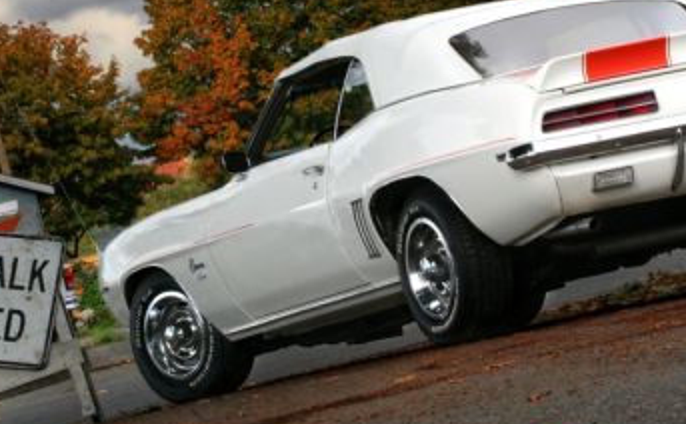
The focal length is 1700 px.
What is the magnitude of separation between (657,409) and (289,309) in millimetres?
4174

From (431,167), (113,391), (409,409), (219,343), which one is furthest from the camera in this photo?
(113,391)

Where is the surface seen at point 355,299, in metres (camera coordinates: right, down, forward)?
(0.06, 0.44, 8.61)

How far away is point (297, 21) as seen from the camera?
2573 inches

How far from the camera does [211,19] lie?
6509cm

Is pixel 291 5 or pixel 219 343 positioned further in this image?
pixel 291 5

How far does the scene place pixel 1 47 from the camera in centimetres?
6599

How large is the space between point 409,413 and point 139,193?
60.8 metres

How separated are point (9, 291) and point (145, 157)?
58377 millimetres

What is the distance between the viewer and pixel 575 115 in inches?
280

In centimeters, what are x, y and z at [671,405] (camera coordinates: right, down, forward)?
(97, 57, 500)

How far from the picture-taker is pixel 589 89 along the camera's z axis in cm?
714

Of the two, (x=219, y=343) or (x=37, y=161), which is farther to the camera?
(x=37, y=161)

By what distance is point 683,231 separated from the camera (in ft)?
25.4

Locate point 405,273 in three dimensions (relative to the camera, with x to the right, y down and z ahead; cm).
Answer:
(29, 29, 803)

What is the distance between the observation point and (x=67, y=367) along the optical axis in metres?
9.70

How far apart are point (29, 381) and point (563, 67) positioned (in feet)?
13.0

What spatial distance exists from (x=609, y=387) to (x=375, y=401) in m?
1.38

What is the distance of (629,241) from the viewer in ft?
25.1

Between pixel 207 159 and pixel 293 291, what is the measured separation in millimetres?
54898

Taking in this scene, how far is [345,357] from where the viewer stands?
11609mm

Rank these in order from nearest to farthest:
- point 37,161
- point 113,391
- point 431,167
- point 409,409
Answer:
1. point 409,409
2. point 431,167
3. point 113,391
4. point 37,161
